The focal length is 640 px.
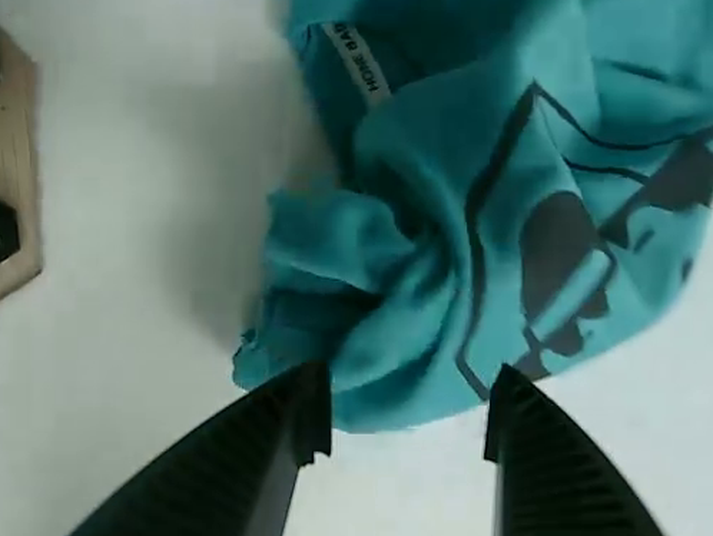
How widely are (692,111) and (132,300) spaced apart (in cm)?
20.2

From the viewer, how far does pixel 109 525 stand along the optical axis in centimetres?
8.6

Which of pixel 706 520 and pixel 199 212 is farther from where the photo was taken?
pixel 706 520

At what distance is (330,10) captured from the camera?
214 millimetres

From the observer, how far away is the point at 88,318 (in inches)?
8.23

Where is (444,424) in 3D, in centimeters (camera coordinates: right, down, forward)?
(3.3, 5.8, 23.6)

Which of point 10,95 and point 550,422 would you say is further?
point 10,95

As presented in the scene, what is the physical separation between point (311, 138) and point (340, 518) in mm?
135

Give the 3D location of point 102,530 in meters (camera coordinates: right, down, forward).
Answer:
(-0.033, 0.035, 0.085)

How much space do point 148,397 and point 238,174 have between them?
0.080 meters

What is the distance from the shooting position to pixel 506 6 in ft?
0.711

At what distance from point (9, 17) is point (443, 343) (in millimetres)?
162

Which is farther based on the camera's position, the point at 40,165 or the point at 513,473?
the point at 40,165

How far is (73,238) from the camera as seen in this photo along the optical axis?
0.676 ft

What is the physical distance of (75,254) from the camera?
20.7 cm

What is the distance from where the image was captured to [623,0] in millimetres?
223

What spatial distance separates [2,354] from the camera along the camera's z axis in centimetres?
20.5
